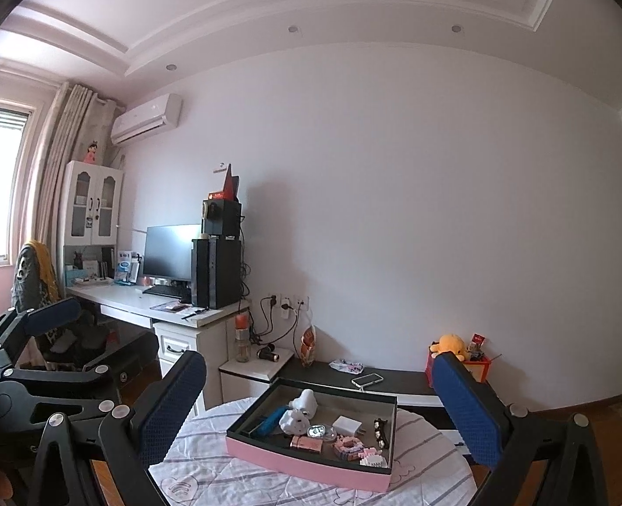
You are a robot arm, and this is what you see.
Q1. Would the white ceramic figurine near 297,414 be farther from the viewpoint than the point at 493,235?
A1. no

Q2. Say whether the matt pink tray near 304,464 is located less than 50 centimeters from the camera that shot this.
A2. yes

Q3. Please give distance of the white ceramic figurine near 297,414 from the matt pink tray near 304,464. Report lengths in centimeters. Digits only.
A3. 11

Q4. For this image, determine the depth of the point at 460,303. Report lengths in centimeters. Digits only.
A4. 133

Q5. If I'm looking through this camera, how far away is the point at 269,411, in centimeters? Digits only.
A5. 51

Q6. From this vantage point, how far off is the point at 261,288, in centimeters? Digits only.
A6. 163

